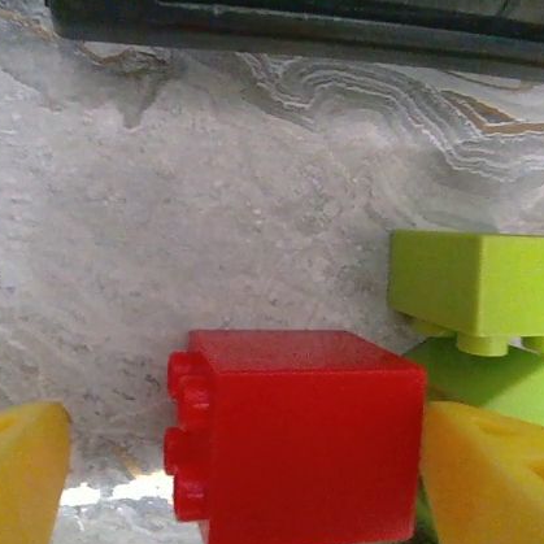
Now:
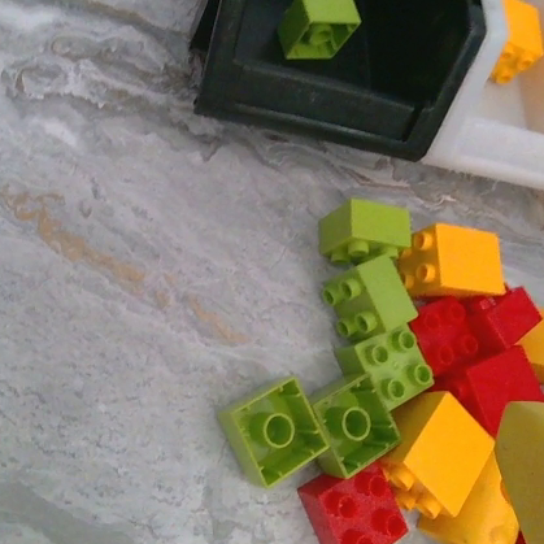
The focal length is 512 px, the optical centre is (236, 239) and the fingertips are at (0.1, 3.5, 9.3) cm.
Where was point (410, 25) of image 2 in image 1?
out of view
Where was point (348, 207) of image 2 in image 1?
[473, 249]
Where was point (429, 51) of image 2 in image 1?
out of view
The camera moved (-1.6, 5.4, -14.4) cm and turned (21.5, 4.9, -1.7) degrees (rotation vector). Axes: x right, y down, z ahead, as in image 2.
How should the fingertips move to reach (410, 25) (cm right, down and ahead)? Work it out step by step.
Same point in image 1: out of view, so can't triangulate
Estimated depth ≈ 26.0 cm
Right of the camera ≈ 9.0 cm
Down from the camera ≈ -11.0 cm
Offset = (right, down, depth) - fingertips = (9.0, -11.0, 26.0) - (0.1, 3.5, 9.3) = (8.9, -14.5, 16.7) cm
Between the fingers? no
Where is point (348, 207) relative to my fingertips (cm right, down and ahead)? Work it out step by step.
Same point in image 1: (473, 249)
Lens distortion: small
Corrected for the turn = (473, 249) rotated by (-21.5, -4.9, 1.7) degrees = (435, 455)
Disparity in y = 455 - 207 = 248 px
Pixels from centre = 455 - 239 = 216 px
Depth = (focal length · move down - pixels from centre · move ahead) / disparity = (512 · 5.4 - 216 · (-14.4)) / 248 = (2764.8 - (-3110.4)) / 248 = 5875.2 / 248 = 23.7 cm
Right of the camera = (x - centre x) · depth / focal length = (348 - 236) · 23.7 / 512 = 5.2 cm
Down from the camera = (y - centre y) · depth / focal length = (207 - 239) · 23.7 / 512 = -1.5 cm
Offset = (right, down, depth) - fingertips = (5.2, -1.5, 23.7) - (0.1, 3.5, 9.3) = (5.1, -5.0, 14.4) cm
Between the fingers? no
